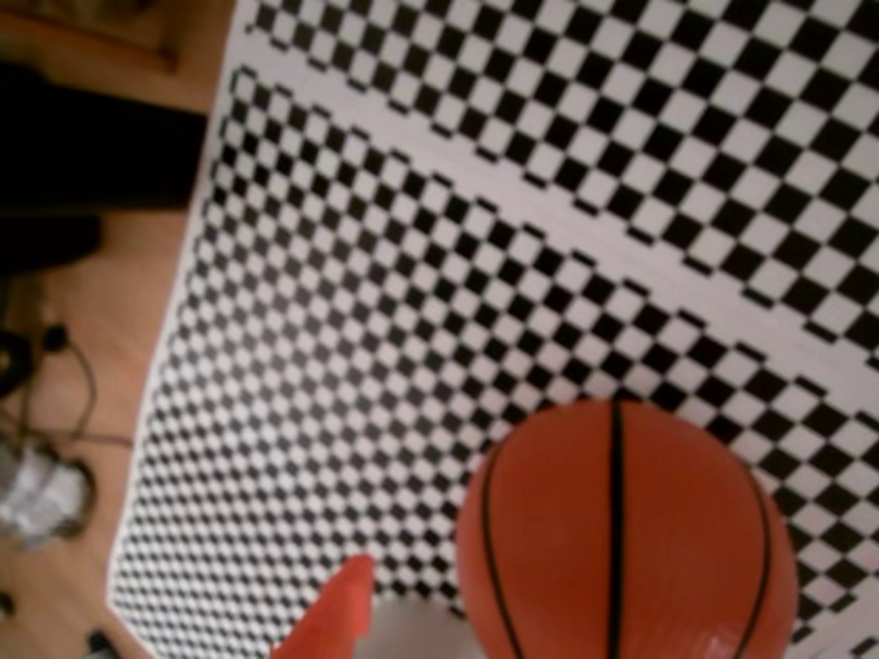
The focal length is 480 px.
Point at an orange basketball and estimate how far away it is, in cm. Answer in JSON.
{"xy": [618, 536], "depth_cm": 7.0}
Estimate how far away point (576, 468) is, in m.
0.078
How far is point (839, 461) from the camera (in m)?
0.100
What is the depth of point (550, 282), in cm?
11.5
